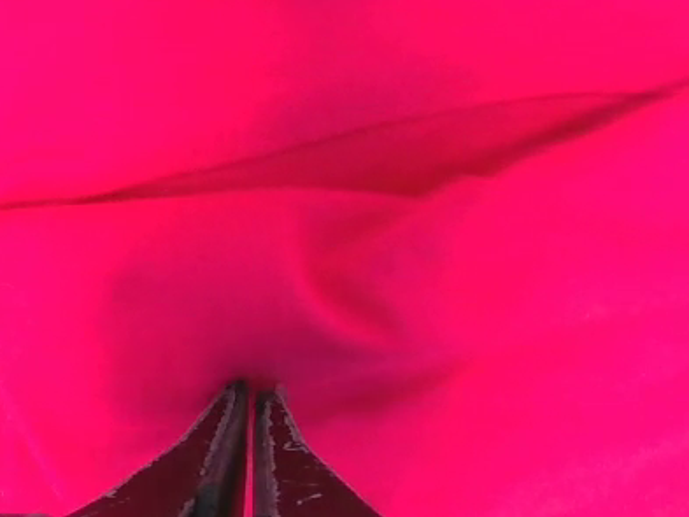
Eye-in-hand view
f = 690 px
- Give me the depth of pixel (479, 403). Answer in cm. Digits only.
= 16.9
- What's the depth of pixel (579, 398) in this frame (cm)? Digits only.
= 17.4
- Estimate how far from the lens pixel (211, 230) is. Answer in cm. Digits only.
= 14.0
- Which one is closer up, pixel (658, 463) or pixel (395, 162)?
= pixel (395, 162)
